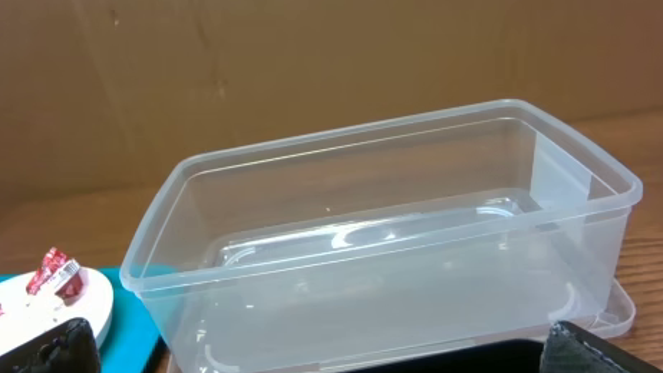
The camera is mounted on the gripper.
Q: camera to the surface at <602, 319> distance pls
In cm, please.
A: 31.2 cm
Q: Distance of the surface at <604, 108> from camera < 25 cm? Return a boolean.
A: False
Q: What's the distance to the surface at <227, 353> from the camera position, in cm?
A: 33.3 cm
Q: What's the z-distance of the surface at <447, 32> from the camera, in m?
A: 0.562 m
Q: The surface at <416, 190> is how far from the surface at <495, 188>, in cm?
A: 7.5 cm
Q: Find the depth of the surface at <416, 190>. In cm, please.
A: 46.1 cm
